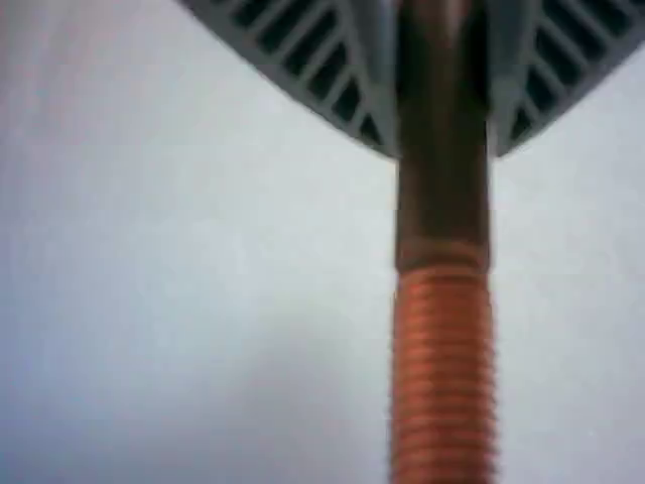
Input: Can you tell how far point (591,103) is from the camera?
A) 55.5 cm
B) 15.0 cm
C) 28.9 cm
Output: B)
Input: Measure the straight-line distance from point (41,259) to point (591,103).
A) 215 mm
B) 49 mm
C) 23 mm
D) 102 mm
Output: A)
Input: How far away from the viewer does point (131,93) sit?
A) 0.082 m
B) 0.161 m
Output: B)
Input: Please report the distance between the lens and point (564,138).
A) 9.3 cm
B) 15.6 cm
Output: B)
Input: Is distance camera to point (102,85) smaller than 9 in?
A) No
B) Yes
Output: B)
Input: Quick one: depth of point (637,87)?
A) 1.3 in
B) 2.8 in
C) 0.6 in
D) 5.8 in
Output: D)
